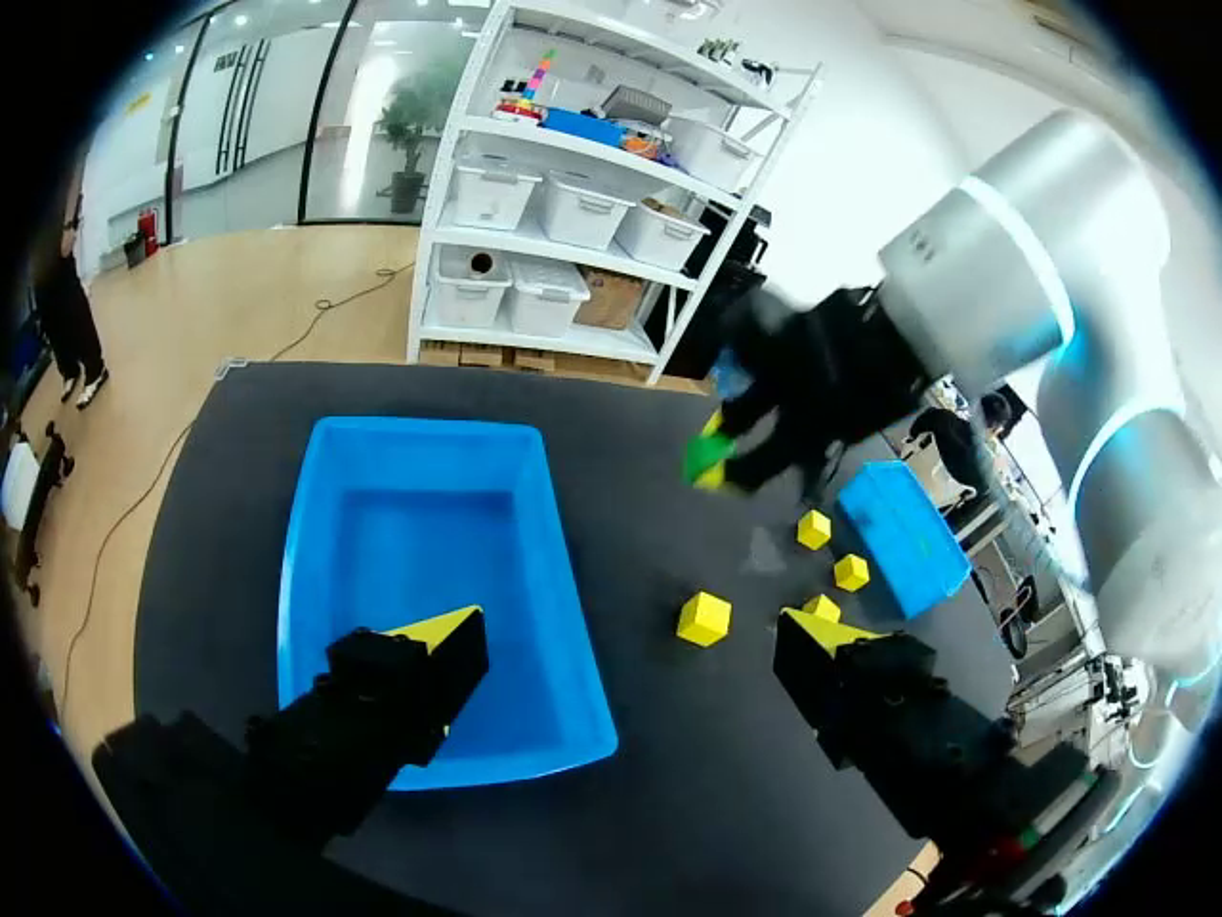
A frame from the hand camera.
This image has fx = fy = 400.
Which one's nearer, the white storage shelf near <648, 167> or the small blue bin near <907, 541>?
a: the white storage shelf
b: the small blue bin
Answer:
b
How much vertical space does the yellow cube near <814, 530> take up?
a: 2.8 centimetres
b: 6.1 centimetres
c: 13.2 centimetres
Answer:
a
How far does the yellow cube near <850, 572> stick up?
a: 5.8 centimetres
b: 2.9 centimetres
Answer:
b
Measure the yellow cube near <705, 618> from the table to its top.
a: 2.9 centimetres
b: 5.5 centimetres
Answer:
a
